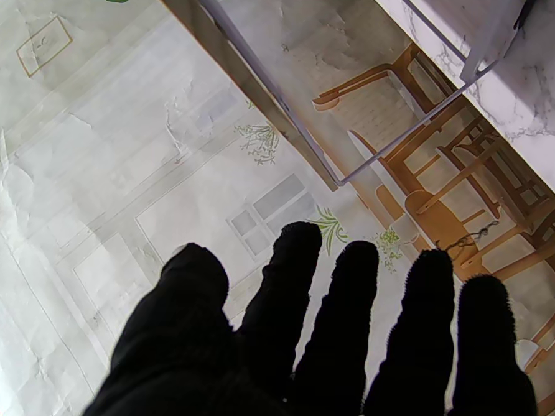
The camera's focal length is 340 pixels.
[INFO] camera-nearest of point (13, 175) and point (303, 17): point (303, 17)
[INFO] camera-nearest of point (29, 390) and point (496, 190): point (496, 190)
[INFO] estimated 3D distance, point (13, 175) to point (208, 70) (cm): 48
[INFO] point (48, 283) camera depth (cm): 72
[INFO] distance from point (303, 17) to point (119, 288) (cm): 63
